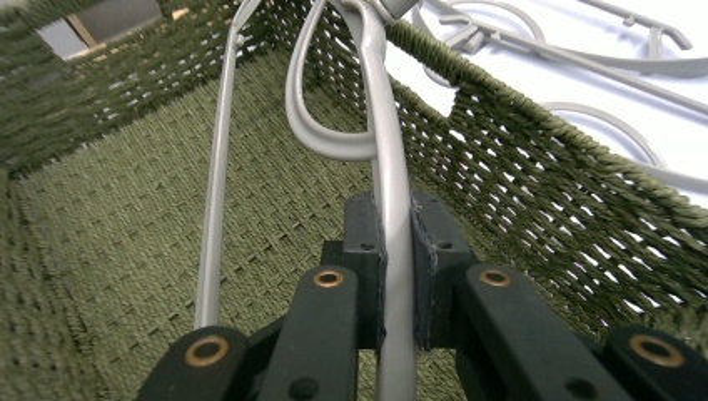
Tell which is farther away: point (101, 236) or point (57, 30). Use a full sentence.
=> Comparing how far point (101, 236) and point (57, 30) are from the camera, the farther is point (57, 30).
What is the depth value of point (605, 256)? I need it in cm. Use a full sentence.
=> Point (605, 256) lies at roughly 17.9 centimetres from the camera.
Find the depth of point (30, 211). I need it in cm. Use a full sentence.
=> From the lens, point (30, 211) is about 26.4 centimetres away.
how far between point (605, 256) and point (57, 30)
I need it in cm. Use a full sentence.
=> Between point (605, 256) and point (57, 30), the distance is 148.6 centimetres.
